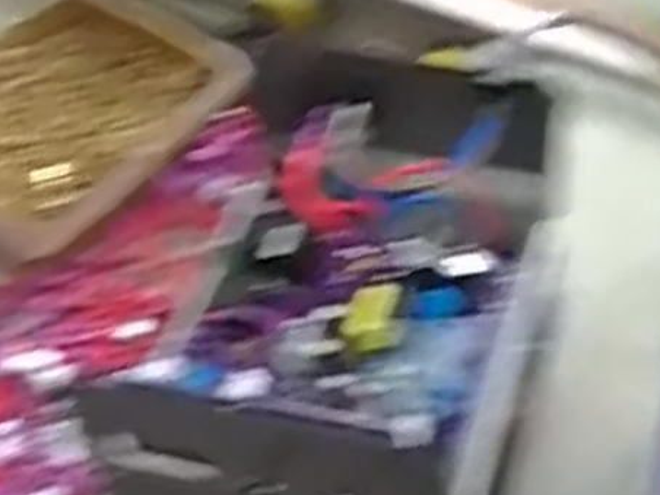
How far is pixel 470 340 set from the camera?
0.490m

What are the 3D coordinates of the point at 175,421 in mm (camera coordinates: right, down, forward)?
(-58, 65, 442)

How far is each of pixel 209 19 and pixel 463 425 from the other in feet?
1.758

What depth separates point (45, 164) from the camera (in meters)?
0.865

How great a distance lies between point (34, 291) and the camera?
2.654ft

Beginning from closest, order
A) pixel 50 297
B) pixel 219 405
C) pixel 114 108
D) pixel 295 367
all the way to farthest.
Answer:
pixel 219 405 < pixel 295 367 < pixel 50 297 < pixel 114 108

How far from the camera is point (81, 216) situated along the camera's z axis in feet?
2.692

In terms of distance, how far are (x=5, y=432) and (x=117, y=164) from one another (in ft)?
0.730

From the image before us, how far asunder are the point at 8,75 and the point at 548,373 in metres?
0.497

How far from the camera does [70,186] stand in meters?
0.843

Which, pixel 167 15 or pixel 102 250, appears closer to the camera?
pixel 102 250

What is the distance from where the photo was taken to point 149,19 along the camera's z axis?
93.5 cm

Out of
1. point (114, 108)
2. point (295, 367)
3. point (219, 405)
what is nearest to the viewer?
point (219, 405)

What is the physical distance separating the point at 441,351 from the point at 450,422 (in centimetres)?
3.8

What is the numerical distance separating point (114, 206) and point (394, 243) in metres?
0.372

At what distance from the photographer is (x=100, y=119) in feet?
2.939

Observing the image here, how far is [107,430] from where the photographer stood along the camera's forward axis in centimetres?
45.6

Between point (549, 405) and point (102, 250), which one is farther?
point (102, 250)

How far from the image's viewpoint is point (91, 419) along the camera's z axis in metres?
0.456

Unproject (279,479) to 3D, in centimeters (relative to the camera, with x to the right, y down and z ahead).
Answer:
(-1.9, 8.6, 43.5)

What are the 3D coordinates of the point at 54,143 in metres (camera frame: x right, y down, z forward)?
(-0.200, -0.075, 0.880)

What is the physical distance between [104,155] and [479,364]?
17.71 inches
